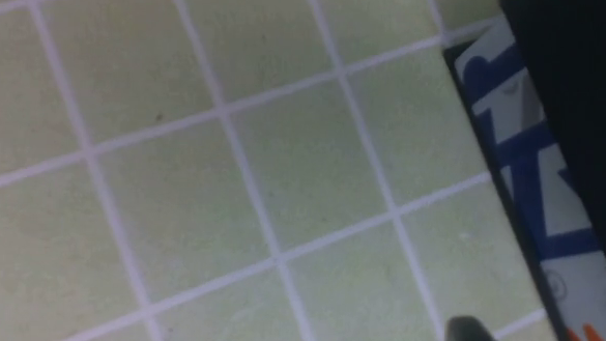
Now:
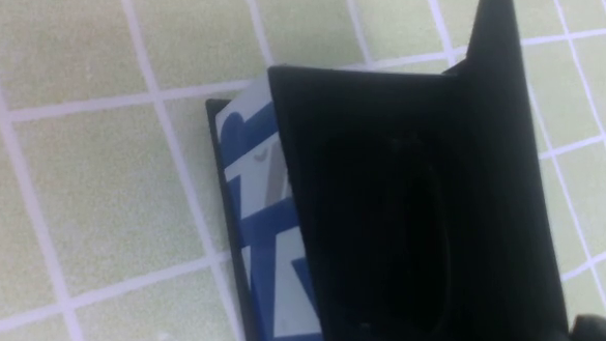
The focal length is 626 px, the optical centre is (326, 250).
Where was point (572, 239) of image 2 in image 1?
out of view
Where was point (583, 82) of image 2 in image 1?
out of view
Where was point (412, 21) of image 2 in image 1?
out of view
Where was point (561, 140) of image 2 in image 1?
out of view
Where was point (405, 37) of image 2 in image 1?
out of view
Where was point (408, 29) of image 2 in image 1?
out of view
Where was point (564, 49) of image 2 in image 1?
out of view
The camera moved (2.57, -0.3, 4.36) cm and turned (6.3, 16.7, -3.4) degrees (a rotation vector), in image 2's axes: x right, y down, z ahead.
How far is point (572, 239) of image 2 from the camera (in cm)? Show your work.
In image 1: out of view, so can't triangulate
Depth by eye ≈ 25.3 cm
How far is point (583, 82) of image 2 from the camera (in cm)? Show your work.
In image 1: out of view, so can't triangulate
Depth by eye ≈ 28.0 cm
